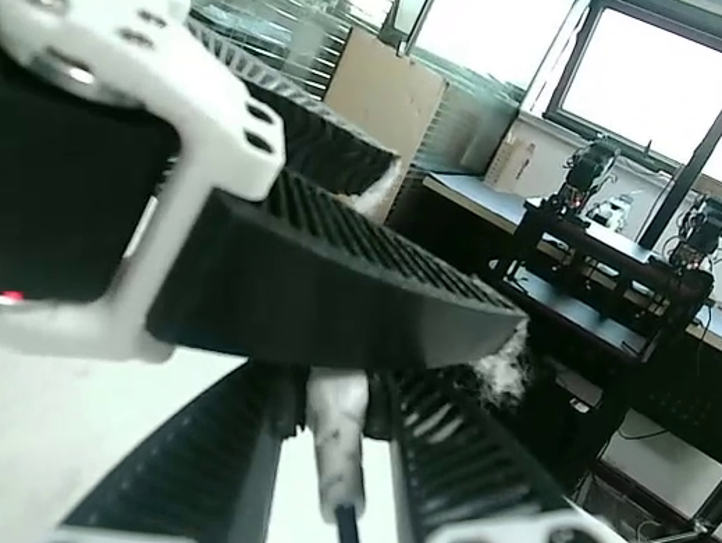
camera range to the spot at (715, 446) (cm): 174.5
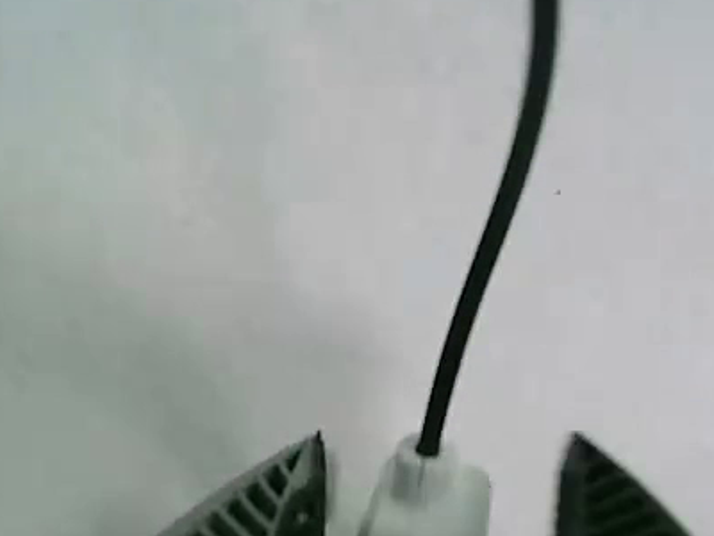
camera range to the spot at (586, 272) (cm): 19.4
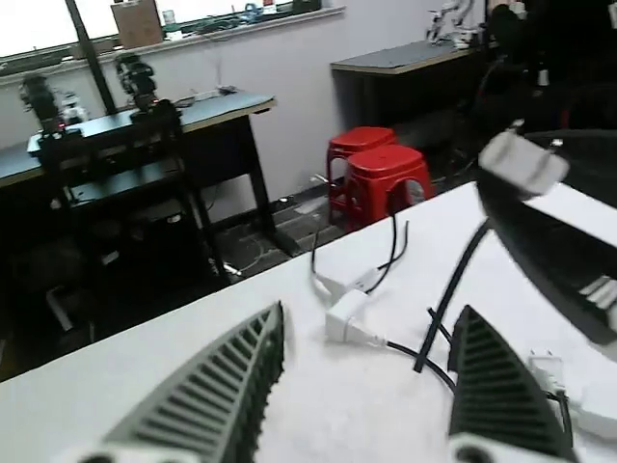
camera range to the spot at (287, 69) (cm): 217.4
